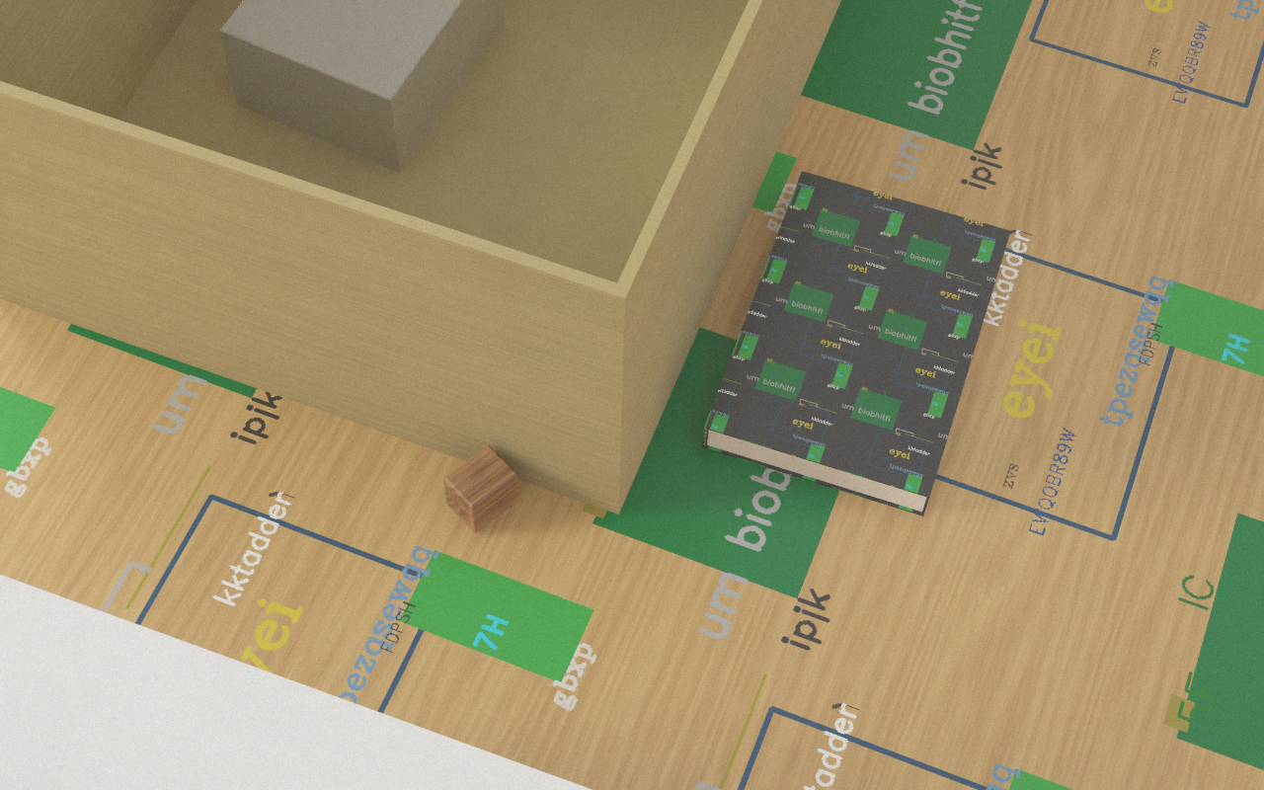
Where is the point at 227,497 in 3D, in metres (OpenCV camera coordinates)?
(-0.228, 0.058, 1.114)

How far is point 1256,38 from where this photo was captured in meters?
1.303

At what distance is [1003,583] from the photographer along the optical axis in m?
1.097

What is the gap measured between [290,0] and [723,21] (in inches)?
11.15

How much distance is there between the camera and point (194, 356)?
1147mm

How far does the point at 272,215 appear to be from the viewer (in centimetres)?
98.1

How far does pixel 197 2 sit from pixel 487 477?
1.383 ft

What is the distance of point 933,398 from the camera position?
112.9cm

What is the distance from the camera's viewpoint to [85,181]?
40.24 inches

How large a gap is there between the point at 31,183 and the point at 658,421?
0.369 metres

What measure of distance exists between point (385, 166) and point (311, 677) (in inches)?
13.37

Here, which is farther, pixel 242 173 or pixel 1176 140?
pixel 1176 140

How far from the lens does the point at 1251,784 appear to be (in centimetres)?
104.0

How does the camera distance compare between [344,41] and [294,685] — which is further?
[344,41]

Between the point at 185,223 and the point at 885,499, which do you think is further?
the point at 885,499

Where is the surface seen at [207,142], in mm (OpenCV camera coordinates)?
(-265, -158, 1238)

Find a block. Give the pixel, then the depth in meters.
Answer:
(481,489), 1.083 meters

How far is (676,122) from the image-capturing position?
125.3 centimetres
